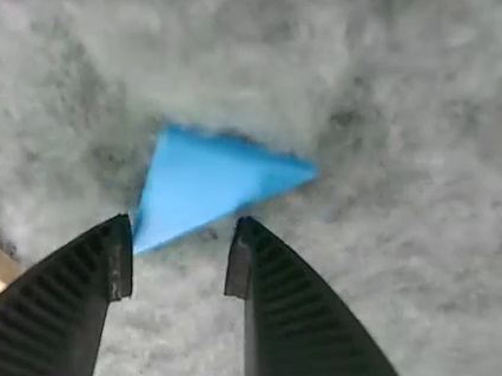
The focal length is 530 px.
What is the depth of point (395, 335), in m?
0.137
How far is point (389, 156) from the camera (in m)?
0.117
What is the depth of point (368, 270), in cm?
13.0
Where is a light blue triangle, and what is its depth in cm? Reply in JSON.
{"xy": [216, 180], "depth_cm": 11.4}
